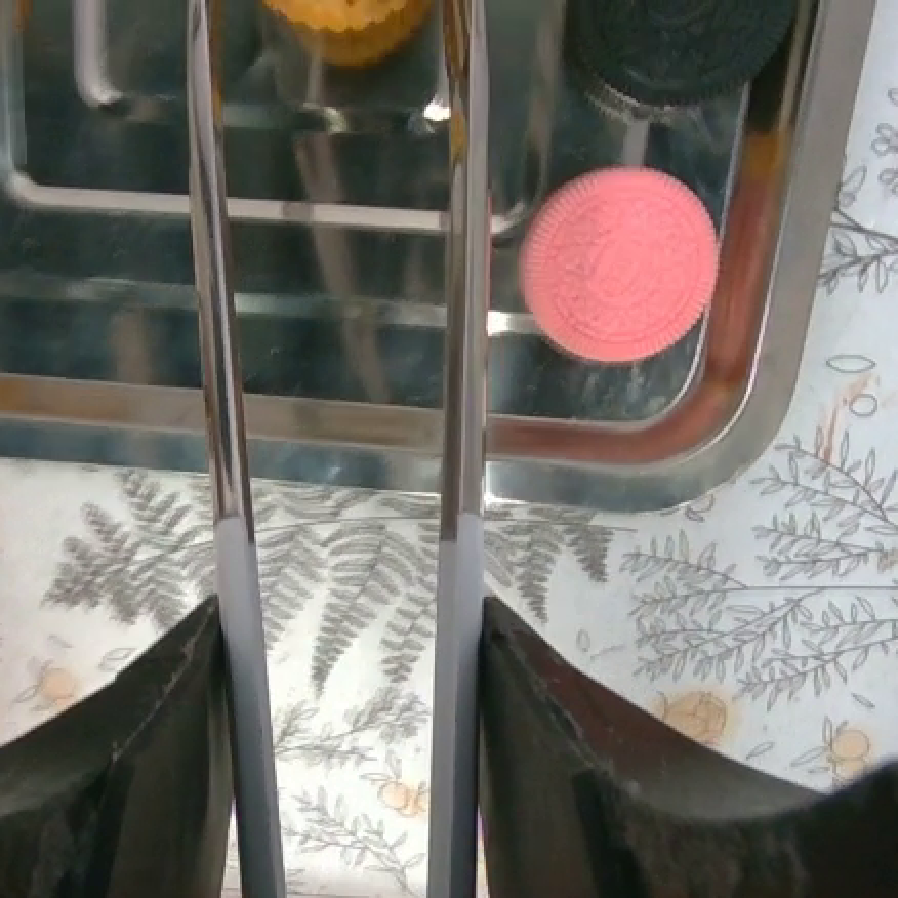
Q1. Is the strip of image to the left of the pink cookie wider than the strip to its right?
A1. yes

Q2. Pushing the pink cookie rightward: does that bring it nearer the image centre?
A2. no

